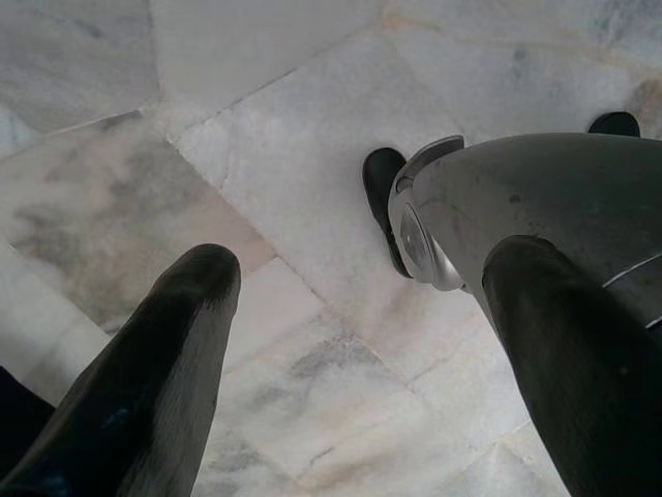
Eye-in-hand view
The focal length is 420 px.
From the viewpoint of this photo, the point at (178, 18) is 20.9 inches away.
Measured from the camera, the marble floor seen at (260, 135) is 22.3 inches away.
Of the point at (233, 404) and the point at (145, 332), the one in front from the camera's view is the point at (145, 332).
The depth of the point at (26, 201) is 23.5 inches.
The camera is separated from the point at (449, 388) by 25.8 inches.
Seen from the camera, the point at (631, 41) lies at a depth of 20.8 inches.
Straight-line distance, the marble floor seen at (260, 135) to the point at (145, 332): 21.1 inches.
